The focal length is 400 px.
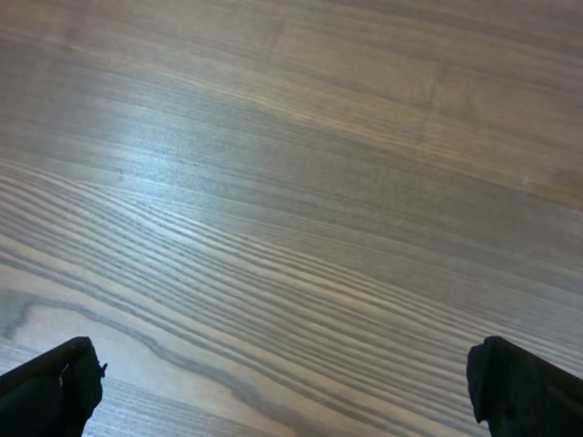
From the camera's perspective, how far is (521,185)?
36.3cm

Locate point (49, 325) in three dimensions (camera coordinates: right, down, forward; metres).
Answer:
(-0.210, 0.093, 0.338)

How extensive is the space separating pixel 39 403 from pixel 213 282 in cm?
27.3

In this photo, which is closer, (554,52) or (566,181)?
(566,181)

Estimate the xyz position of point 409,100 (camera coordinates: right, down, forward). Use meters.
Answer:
(0.114, -0.115, 0.382)

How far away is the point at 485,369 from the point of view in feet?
0.310

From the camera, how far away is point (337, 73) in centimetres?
38.8

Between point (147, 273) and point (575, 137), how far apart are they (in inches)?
16.43

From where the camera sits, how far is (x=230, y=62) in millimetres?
391

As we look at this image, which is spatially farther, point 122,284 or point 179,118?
point 179,118

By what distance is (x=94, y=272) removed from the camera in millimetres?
347

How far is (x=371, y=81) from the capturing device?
386 mm

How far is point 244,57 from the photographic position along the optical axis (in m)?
0.392

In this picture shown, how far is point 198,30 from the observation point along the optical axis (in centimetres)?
39.8

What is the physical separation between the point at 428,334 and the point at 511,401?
269mm

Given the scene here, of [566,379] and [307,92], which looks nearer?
[566,379]

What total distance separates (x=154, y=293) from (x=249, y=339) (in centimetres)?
9.2

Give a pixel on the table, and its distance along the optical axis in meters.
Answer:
(154, 158), 0.369 meters
